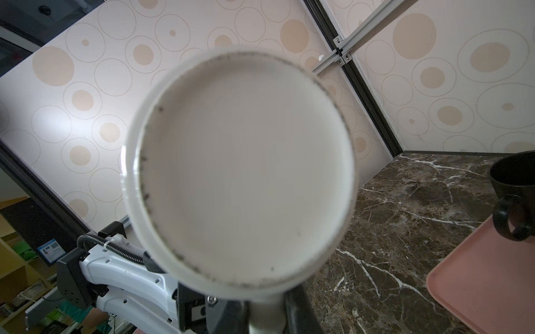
Query: Is the pink tray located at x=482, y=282 at a distance of less than 56 centimeters from the tips of the gripper fingers?
Result: yes
